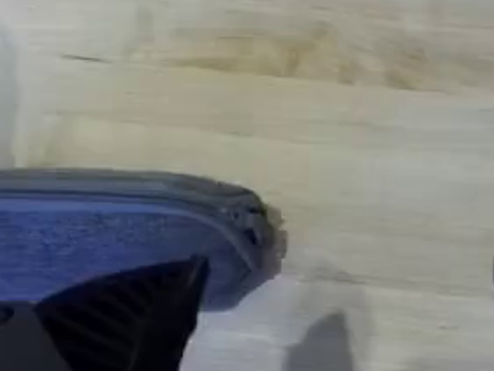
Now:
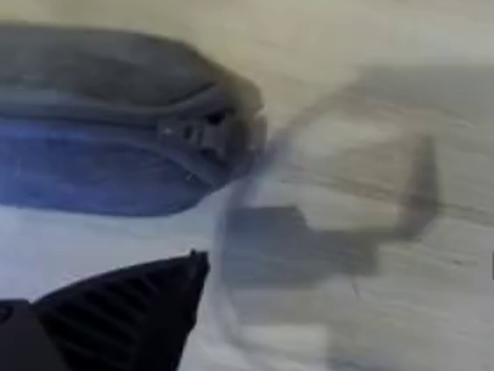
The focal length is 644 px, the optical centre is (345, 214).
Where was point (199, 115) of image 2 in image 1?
[243, 206]
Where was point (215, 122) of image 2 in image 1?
[253, 212]
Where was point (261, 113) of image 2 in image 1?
[282, 227]
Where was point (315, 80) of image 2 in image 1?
[319, 204]
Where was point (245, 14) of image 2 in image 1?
[266, 167]
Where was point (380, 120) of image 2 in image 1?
[369, 227]
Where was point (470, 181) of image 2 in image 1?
[442, 264]
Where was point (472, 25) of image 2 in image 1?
[424, 157]
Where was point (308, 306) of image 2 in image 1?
out of view
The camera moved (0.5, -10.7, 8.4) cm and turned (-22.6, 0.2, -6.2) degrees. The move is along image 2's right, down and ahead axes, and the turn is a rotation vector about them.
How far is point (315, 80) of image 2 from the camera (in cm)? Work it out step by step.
Same point in image 1: (319, 204)
Lens distortion: small
Corrected for the turn = (319, 204) rotated by (22.6, -0.2, 6.2) degrees = (330, -69)
Shift in y = -69 - 80 = -149 px
Pixels from centre = -69 - 214 = -283 px
Depth = (focal length × move down - pixels from centre × move ahead) / shift = (644 × (-10.7) - (-283) × 8.4) / (-149) = (-6890.8 - (-2377.2)) / (-149) = -4513.6 / (-149) = 30.3 cm
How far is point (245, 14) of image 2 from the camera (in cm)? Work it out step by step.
Same point in image 1: (266, 167)
Lens distortion: small
Corrected for the turn = (266, 167) rotated by (22.6, -0.2, 6.2) degrees = (275, -121)
Shift in y = -121 - 14 = -135 px
Pixels from centre = -121 - 214 = -335 px
Depth = (focal length × move down - pixels from centre × move ahead) / shift = (644 × (-10.7) - (-335) × 8.4) / (-135) = (-6890.8 - (-2814)) / (-135) = -4076.8 / (-135) = 30.2 cm
